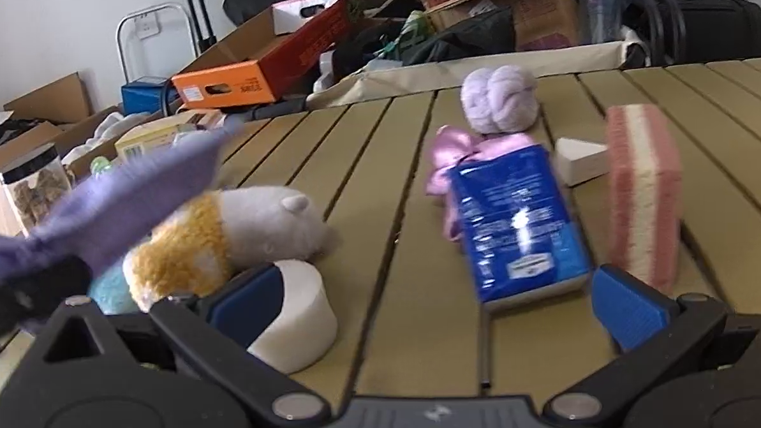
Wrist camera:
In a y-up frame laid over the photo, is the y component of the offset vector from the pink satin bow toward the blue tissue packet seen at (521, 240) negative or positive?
negative
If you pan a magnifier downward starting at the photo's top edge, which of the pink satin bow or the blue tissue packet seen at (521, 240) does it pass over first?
the pink satin bow
